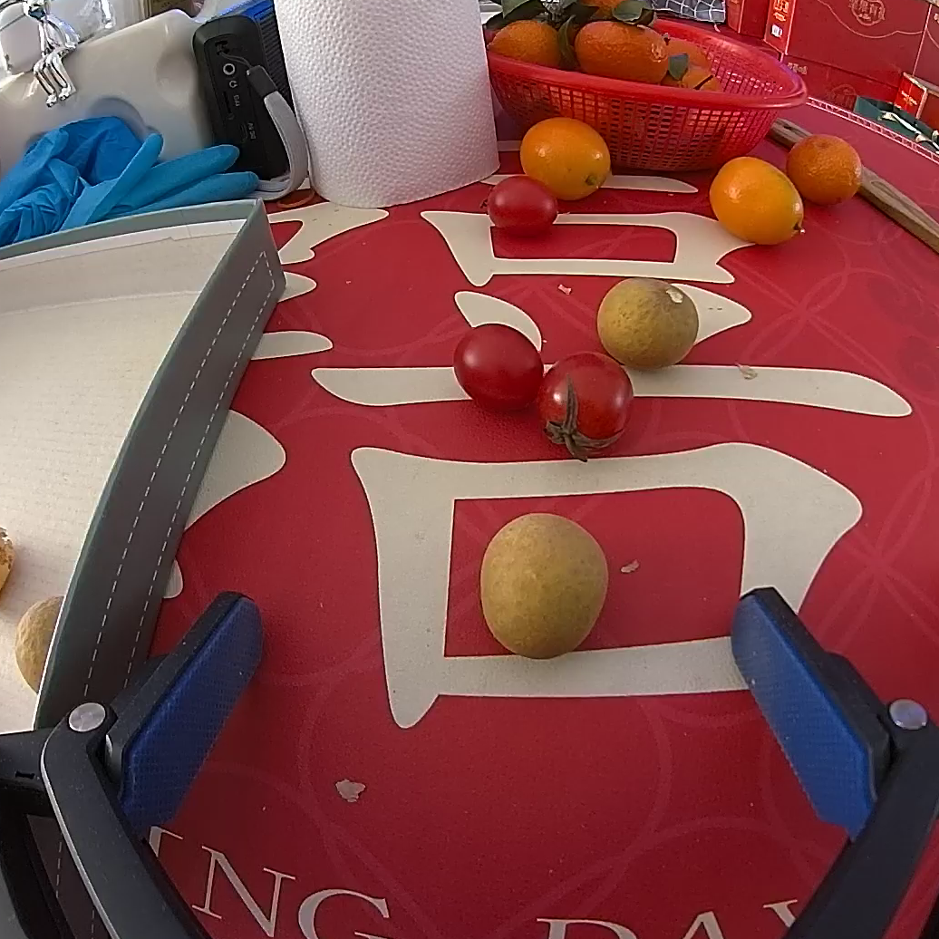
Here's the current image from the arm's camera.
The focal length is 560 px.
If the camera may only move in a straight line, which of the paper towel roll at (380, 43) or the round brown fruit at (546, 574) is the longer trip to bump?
the paper towel roll

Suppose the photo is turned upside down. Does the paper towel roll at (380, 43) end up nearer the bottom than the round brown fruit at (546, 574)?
yes

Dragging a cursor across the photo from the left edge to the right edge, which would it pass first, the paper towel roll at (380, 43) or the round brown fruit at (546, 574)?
the paper towel roll

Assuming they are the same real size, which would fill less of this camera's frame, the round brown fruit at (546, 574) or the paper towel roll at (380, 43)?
the paper towel roll

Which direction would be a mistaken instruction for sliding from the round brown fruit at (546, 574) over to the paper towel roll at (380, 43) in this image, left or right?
right

